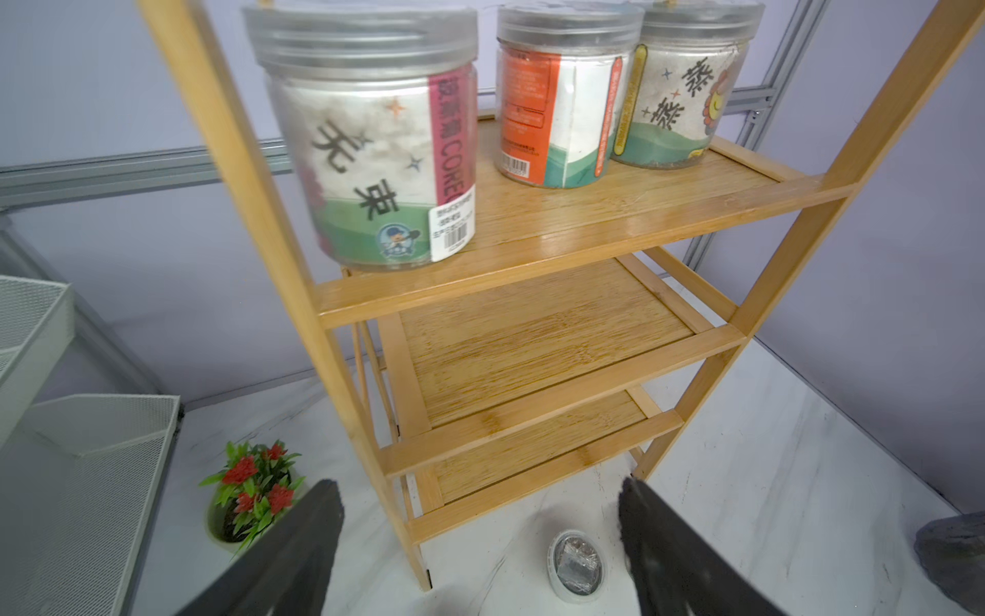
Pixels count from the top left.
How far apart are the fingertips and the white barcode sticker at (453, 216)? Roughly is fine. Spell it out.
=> ten centimetres
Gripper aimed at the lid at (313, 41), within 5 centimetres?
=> no
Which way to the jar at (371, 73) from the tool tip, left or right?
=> left
